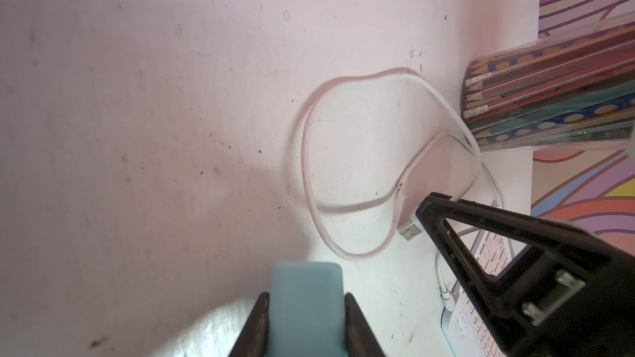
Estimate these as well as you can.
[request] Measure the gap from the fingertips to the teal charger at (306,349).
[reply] around 0.018 metres
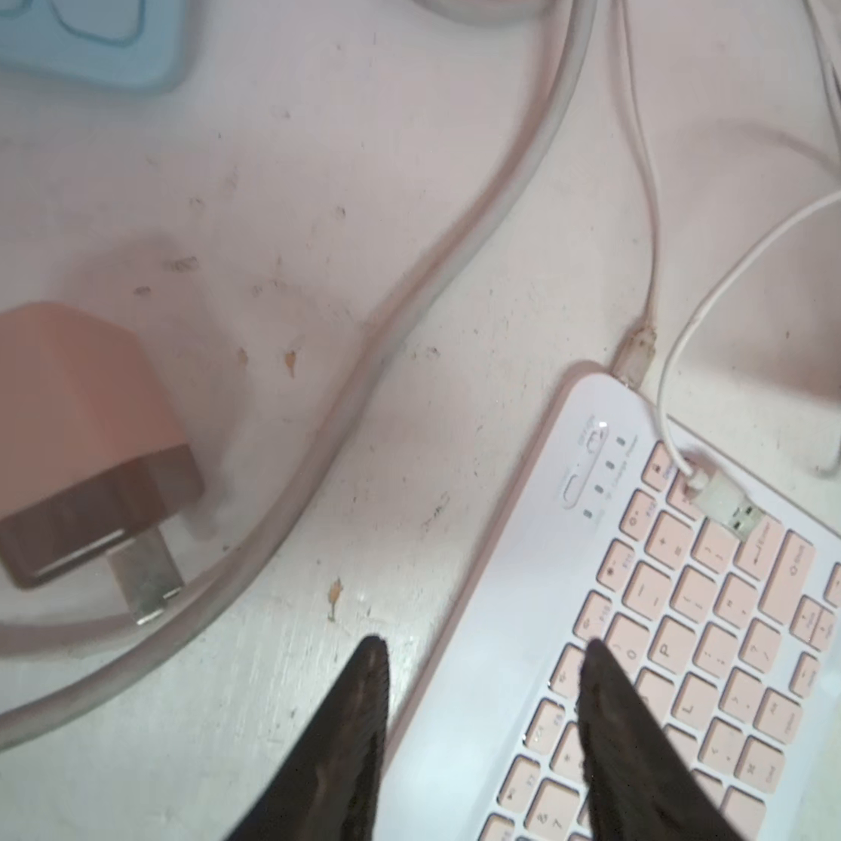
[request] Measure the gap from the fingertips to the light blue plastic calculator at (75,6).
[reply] around 0.157 metres
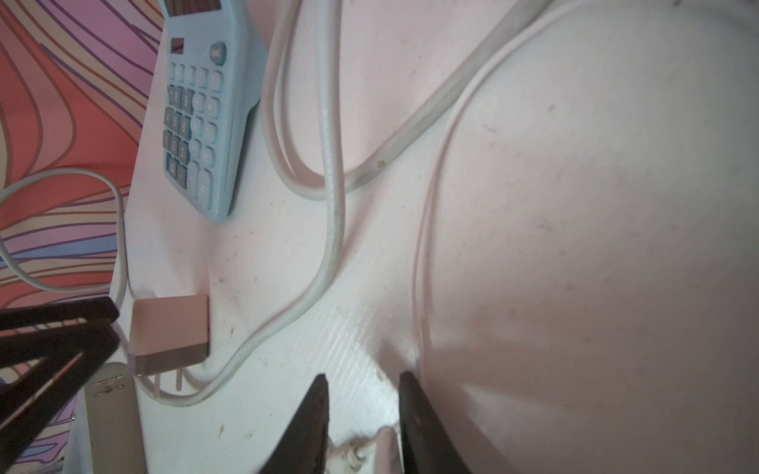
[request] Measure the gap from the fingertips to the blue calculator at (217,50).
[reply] around 0.186 metres
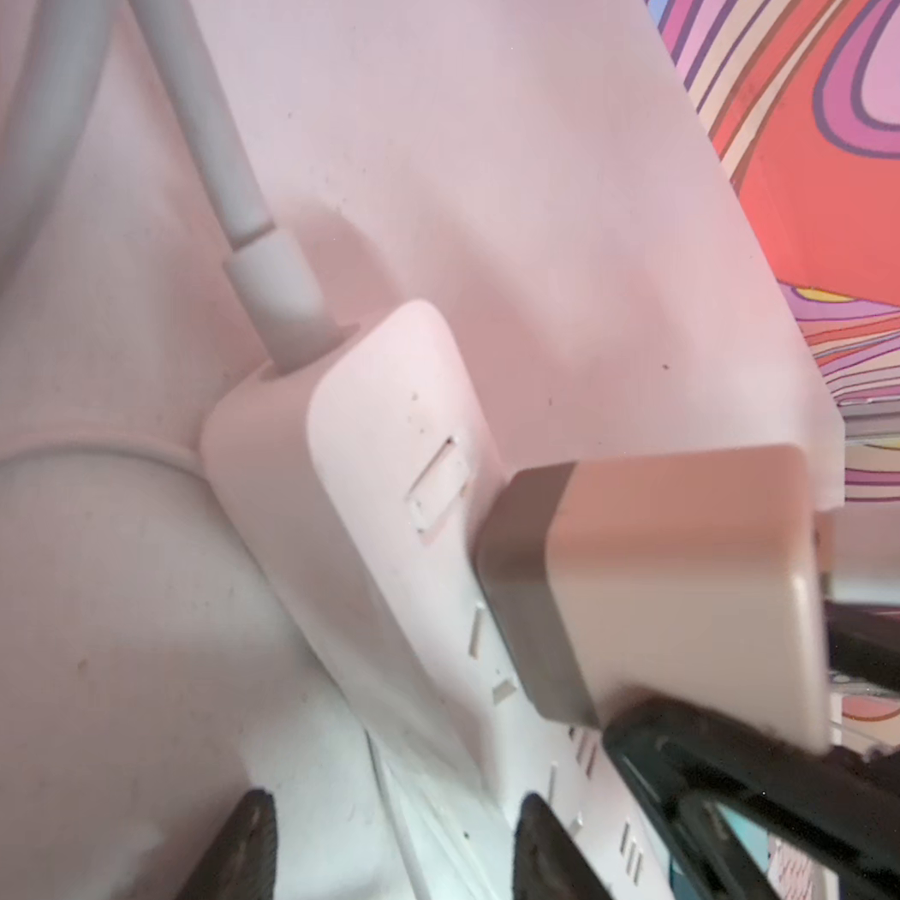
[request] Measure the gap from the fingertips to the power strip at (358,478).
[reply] around 0.055 metres
